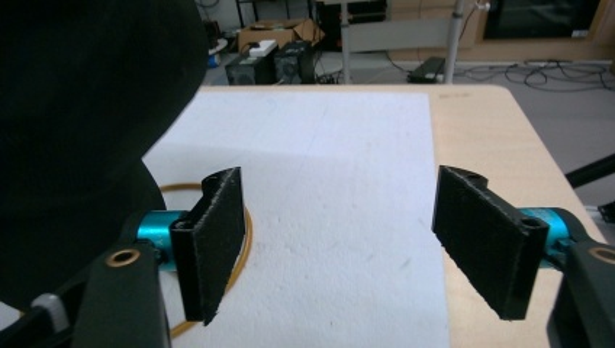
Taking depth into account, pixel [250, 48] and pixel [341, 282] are 182 centimeters apart.
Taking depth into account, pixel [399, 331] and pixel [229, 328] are 10 centimeters apart.
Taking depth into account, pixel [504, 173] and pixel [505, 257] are 23 centimeters apart.
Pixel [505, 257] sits 7 centimeters from the camera.
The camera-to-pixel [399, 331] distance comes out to 17 centimeters.
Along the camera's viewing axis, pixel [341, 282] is 20 centimeters out.
